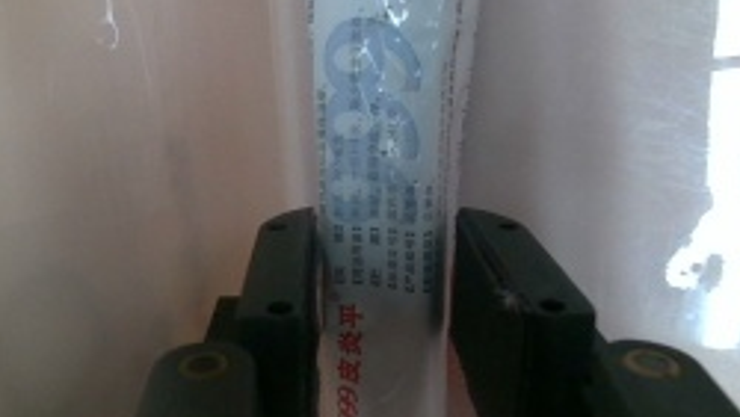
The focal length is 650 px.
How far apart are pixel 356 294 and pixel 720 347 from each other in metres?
0.073

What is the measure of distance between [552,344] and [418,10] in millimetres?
44

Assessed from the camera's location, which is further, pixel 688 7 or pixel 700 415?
pixel 688 7

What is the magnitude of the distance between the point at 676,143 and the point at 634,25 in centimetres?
2.2

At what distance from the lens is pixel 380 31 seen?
84 mm

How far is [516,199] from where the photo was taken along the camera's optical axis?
0.396ft

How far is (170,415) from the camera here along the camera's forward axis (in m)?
0.061

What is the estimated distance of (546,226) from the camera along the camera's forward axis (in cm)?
12.3

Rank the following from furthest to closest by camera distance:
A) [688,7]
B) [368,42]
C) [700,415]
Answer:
[688,7]
[368,42]
[700,415]

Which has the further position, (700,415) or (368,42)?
(368,42)

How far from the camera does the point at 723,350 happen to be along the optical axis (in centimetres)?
12.1

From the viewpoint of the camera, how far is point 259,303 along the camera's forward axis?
0.252ft

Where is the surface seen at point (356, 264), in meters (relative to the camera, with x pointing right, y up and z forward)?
(-0.002, -0.008, 0.092)

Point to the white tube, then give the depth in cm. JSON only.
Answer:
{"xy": [386, 211], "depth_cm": 9.0}

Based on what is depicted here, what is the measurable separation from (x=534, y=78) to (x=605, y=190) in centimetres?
2.4

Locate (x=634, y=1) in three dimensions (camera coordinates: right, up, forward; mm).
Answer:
(44, 35, 111)

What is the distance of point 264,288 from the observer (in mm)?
80

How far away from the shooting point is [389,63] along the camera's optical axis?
0.085m
